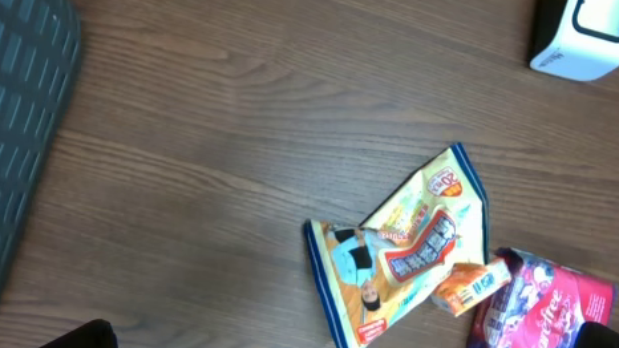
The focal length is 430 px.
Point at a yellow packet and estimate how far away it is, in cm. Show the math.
Pixel: (381, 261)
Edges: (320, 296), (487, 207)
Size in pixels = √((487 - 320)² + (296 - 207)²) = 189 px
Physical size ≈ 19.6 cm
Depth = focal length · physical size / size in pixels = 430 · 19.6 / 189 = 44.6 cm
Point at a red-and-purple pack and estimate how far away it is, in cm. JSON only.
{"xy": [531, 318], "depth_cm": 43.6}
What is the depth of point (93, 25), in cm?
42.7
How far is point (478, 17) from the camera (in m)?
0.498
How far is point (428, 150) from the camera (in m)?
0.482
